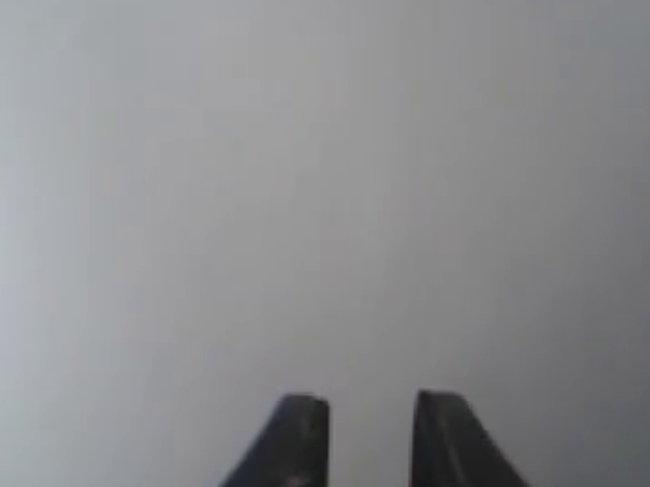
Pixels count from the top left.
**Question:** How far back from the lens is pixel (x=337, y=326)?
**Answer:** about 978 mm

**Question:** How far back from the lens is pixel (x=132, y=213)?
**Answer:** about 930 mm

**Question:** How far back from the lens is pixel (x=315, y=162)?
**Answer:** about 955 mm

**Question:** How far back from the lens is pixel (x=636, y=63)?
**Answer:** about 936 mm

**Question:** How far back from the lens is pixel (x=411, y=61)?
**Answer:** about 946 mm

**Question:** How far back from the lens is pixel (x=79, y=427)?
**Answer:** about 950 mm

